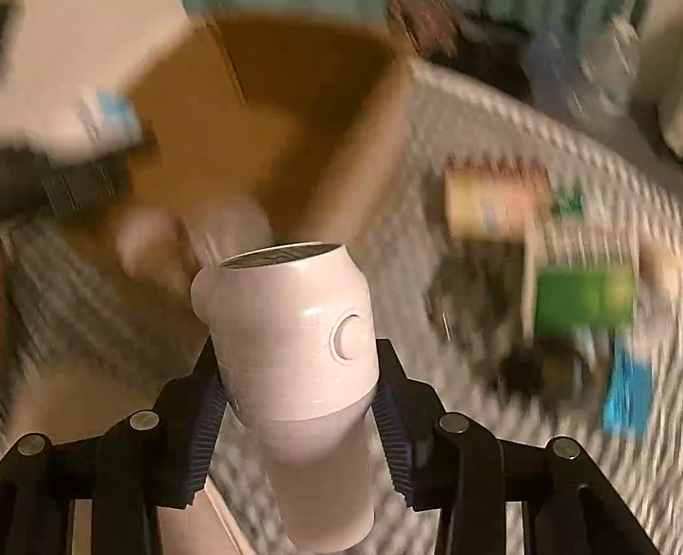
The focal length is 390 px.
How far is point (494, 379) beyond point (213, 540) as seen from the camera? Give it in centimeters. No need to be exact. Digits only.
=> 8
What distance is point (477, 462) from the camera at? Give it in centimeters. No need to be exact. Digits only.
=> 7
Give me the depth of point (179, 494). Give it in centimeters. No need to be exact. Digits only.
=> 7
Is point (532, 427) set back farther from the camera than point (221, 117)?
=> no
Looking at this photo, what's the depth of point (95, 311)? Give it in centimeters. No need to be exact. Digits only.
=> 34
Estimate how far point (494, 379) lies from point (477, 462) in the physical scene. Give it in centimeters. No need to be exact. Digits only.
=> 25
